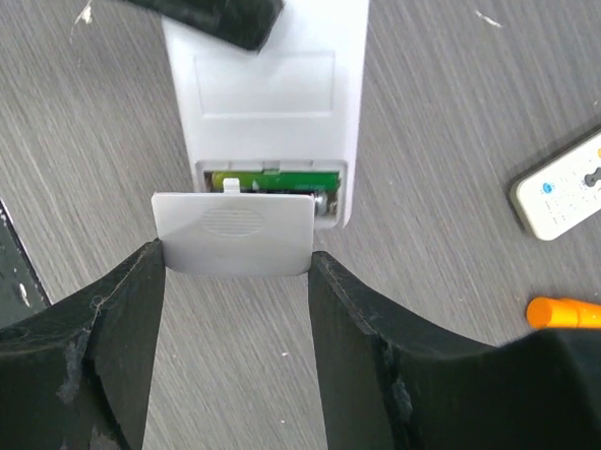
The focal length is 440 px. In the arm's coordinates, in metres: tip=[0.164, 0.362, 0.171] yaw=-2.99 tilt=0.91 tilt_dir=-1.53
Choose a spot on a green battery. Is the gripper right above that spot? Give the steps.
Green battery: at (268, 180)
Going straight down, the gripper lands at: (236, 257)
Gap right in the image: about 0.008 m
Gap up in the image: about 0.025 m
Image right, in the arm's axes = (cos(yaw), sin(yaw)) = (cos(-2.99), sin(-2.99)) = (-0.989, -0.151)
Image up, in the arm's axes = (-sin(yaw), cos(yaw)) = (0.151, -0.989)
Move = gap right * image right + gap up * image up = 0.008 * (-0.989, -0.151) + 0.025 * (0.151, -0.989) = (-0.004, -0.026) m
New position = tip + move = (0.164, 0.362) + (-0.004, -0.026) = (0.160, 0.336) m
Distance to move = sqrt((-0.004)^2 + (-0.026)^2) = 0.026 m
Lined up (within 0.02 m)? 0.026 >= 0.02, so no
